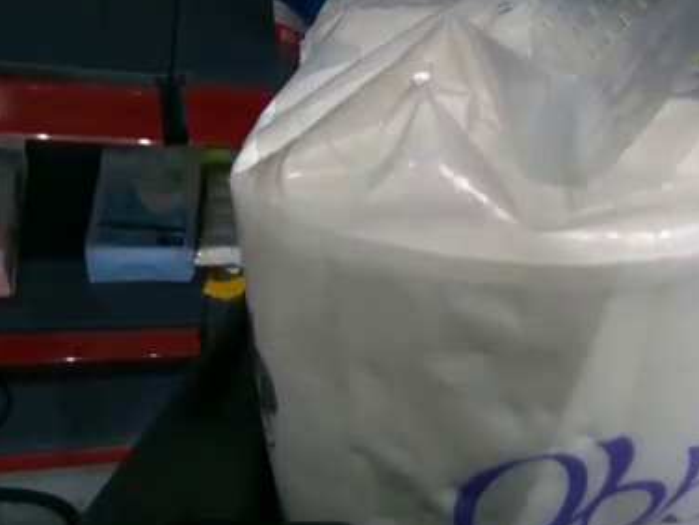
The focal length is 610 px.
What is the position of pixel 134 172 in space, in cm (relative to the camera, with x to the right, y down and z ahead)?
(-26.5, -11.3, 81.6)

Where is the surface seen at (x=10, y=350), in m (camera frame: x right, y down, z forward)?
(-0.388, 0.103, 0.773)

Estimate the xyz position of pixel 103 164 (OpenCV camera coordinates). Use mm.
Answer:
(-302, -122, 813)

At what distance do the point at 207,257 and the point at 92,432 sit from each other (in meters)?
0.481

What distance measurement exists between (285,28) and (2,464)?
945 millimetres

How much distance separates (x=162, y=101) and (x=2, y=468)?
889 mm

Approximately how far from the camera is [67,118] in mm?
429

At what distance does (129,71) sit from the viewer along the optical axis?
420 mm

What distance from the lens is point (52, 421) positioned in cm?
108.3

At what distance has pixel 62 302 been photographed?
78.2 centimetres

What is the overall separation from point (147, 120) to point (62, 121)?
0.053 meters

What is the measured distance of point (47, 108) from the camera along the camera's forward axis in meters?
0.425

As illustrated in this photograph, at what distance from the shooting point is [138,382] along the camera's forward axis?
111.8 centimetres

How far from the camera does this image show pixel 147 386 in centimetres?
111.9

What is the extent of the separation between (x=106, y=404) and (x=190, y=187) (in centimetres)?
48.0

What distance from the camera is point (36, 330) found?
2.519ft

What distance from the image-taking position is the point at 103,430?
42.88 inches

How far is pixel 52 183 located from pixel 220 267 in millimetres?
237
